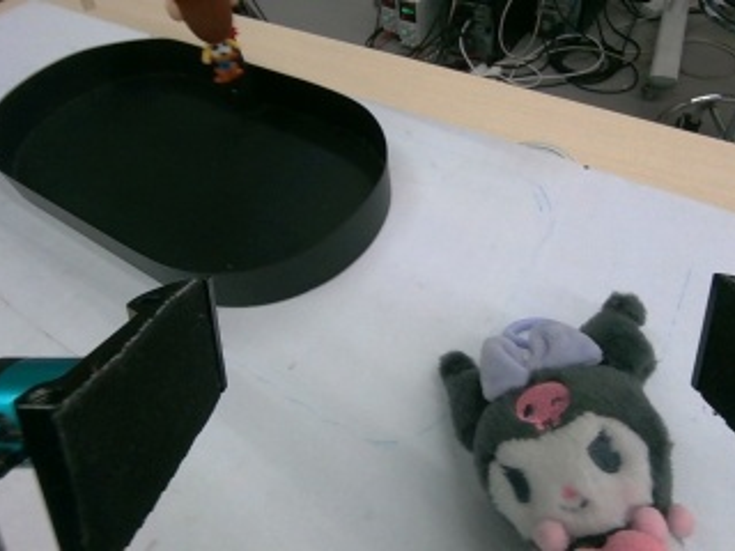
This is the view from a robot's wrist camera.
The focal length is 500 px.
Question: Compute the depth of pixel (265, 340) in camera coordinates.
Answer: 24.9 cm.

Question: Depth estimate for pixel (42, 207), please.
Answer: 32.8 cm.

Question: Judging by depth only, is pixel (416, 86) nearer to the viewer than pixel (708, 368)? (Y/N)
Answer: N.

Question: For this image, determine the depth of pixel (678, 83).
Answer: 129.4 cm.

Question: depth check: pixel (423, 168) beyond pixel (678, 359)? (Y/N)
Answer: Y.

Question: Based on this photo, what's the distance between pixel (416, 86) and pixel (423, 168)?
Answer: 12.2 cm.

